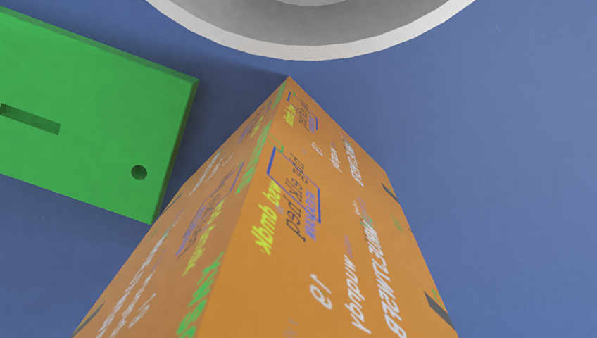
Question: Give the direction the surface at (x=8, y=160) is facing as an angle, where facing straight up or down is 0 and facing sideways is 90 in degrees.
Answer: 0°

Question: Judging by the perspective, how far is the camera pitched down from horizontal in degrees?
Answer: 72°

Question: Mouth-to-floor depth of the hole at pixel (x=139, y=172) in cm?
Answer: 0.9 cm

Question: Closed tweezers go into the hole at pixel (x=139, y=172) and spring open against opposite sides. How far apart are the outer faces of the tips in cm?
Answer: 0.7 cm

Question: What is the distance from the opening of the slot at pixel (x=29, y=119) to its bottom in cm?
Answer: 0.5 cm

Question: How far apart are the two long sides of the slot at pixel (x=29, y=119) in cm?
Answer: 0.5 cm

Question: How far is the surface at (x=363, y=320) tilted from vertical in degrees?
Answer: 0°

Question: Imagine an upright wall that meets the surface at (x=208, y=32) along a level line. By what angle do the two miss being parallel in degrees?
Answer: 90°

